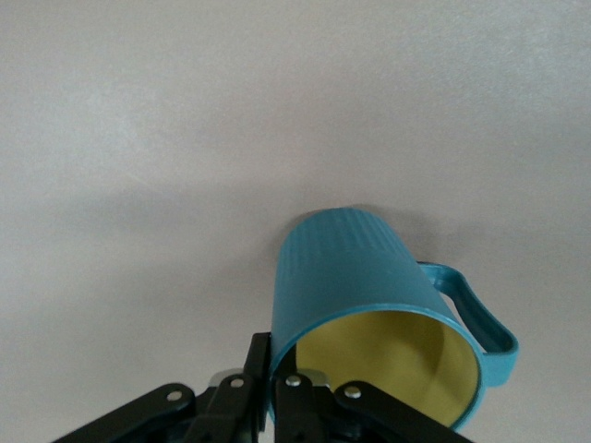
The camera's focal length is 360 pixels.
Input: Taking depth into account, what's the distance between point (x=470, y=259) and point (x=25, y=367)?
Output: 0.345m
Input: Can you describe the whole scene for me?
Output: A blue mug with a yellow interior lies on its side on a smooth, light grey surface, its open end facing the camera. Black gripper fingers with silver screws reach in from the bottom edge and meet the mug's rim. The rest of the surface is empty apart from soft shadows.
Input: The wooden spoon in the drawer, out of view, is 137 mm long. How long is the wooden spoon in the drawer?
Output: 137 mm
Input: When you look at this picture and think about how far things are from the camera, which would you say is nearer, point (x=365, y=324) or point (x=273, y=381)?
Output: point (x=273, y=381)
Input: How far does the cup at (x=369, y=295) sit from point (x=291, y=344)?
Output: 0.032m
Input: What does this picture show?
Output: A black robotic gripper is at the rim of a blue cup with a yellow inside, set against a plain pale grey surface.
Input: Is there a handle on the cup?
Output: Yes, the cup has a handle.
